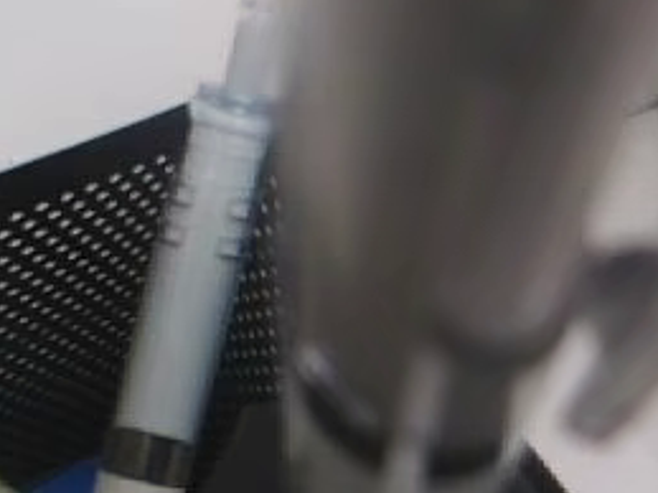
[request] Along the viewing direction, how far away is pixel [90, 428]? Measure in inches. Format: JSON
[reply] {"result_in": 7.8}
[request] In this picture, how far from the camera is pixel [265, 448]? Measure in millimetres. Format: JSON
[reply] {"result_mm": 109}
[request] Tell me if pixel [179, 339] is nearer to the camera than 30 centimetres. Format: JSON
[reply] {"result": true}
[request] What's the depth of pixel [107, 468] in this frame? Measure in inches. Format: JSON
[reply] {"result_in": 6.2}
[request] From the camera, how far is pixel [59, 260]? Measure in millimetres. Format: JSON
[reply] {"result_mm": 158}
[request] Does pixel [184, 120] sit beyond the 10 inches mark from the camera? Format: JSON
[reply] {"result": false}
